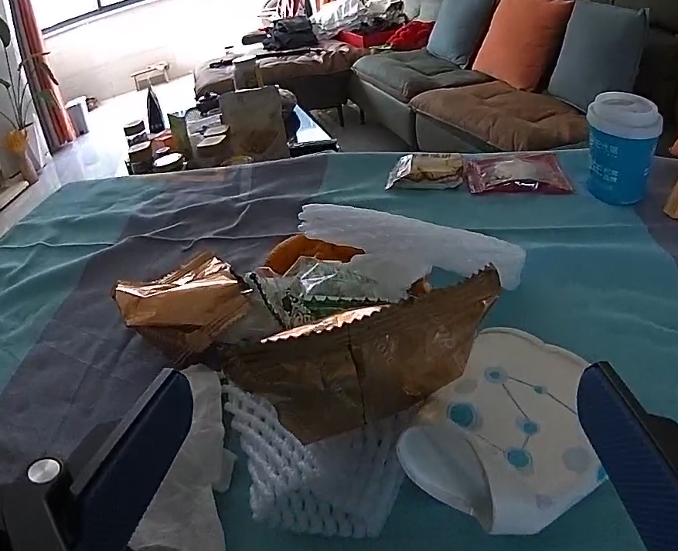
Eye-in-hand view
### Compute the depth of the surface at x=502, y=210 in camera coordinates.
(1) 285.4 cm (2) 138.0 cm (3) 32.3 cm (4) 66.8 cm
3

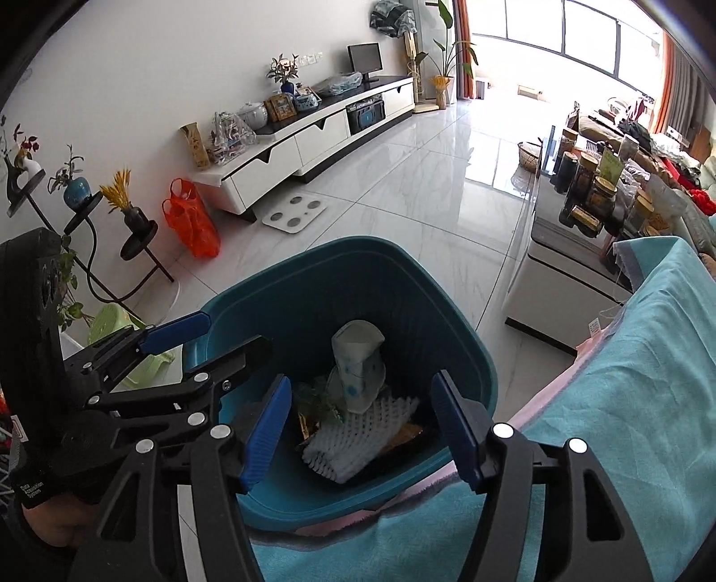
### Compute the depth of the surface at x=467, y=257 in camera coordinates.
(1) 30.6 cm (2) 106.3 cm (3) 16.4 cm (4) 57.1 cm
2

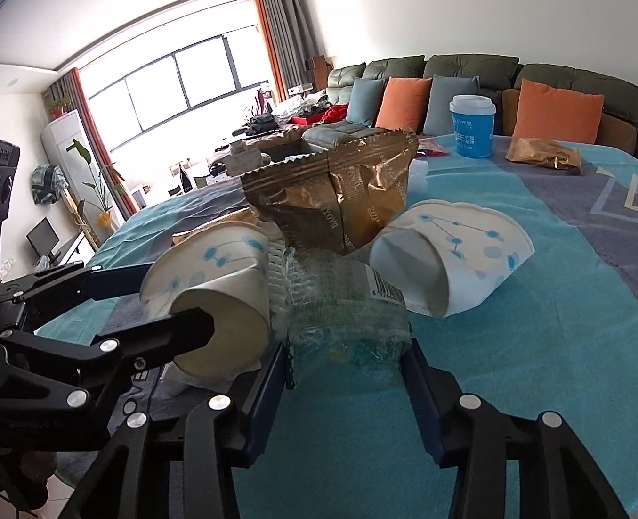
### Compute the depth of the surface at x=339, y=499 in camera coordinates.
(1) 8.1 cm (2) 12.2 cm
1

